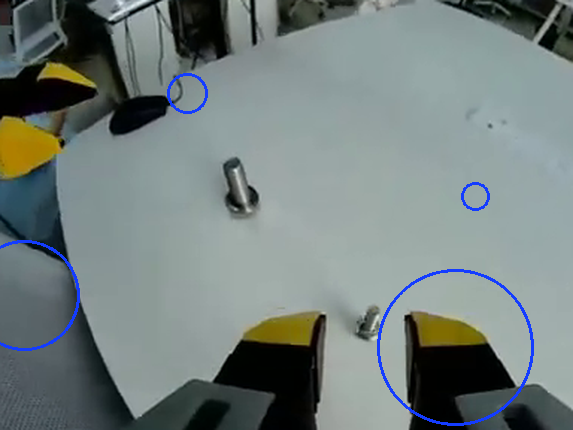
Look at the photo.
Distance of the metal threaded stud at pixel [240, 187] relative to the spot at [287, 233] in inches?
The vector from the spot at [287, 233] to the metal threaded stud at pixel [240, 187] has a length of 2.7 in.
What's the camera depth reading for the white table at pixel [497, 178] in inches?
The white table at pixel [497, 178] sits 13.6 in from the camera.
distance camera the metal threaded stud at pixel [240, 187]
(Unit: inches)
Seen from the camera, the metal threaded stud at pixel [240, 187] lies at a depth of 12.5 in.
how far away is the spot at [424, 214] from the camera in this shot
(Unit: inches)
The picture puts the spot at [424, 214] at a depth of 13.0 in.
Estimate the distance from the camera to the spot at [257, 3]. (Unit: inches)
Seen from the camera, the spot at [257, 3] lies at a depth of 85.0 in.
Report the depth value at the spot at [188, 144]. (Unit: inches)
The spot at [188, 144] lies at roughly 17.2 in from the camera.
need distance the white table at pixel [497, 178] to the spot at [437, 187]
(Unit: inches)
A string stretched from the white table at pixel [497, 178] to the spot at [437, 187] would measure 3.7 in.
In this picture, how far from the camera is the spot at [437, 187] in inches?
The picture puts the spot at [437, 187] at a depth of 13.7 in.
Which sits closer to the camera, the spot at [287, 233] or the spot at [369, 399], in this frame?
Out of the spot at [287, 233] and the spot at [369, 399], closest to the camera is the spot at [369, 399].
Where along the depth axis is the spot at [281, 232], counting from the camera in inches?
The camera sees the spot at [281, 232] at a depth of 13.3 in.
